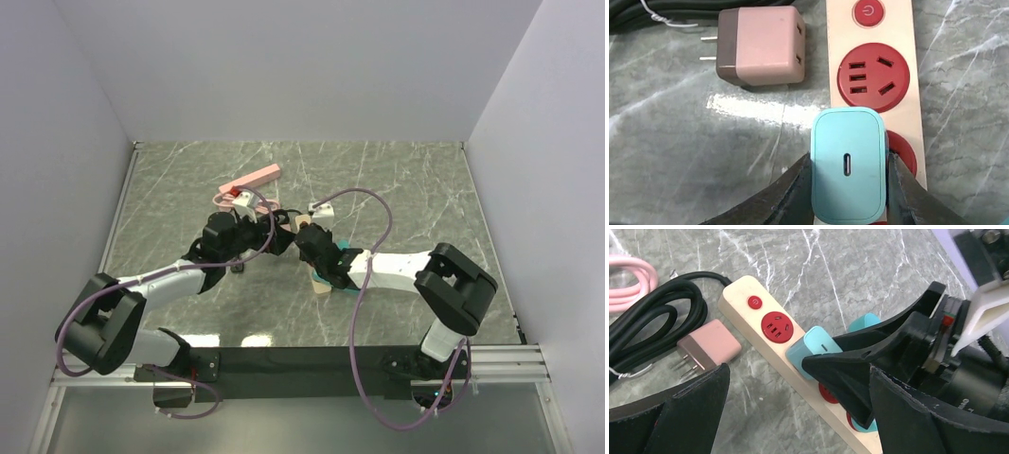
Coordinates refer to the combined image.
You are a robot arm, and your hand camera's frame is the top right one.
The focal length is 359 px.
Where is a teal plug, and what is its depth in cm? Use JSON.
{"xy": [849, 164], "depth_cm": 13.1}
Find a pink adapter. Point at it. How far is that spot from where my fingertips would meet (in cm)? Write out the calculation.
Where the fingertips would meet: pixel (850, 165), depth ≈ 14.9 cm
Pink adapter: pixel (761, 45), depth ≈ 19.4 cm
Forward = object depth − fingertip depth = 19.4 − 14.9 = 4.5 cm
Right of the fingertips ≈ -5.0 cm
Down from the fingertips ≈ -5.9 cm
Distance = √(forward² + right² + down²) = √(4.5² + (-5.0)² + (-5.9)²) = 8.9 cm
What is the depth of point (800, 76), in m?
0.203
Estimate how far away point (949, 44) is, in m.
0.210
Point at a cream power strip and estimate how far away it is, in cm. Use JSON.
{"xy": [873, 73], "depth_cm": 17.8}
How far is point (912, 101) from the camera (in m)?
0.177
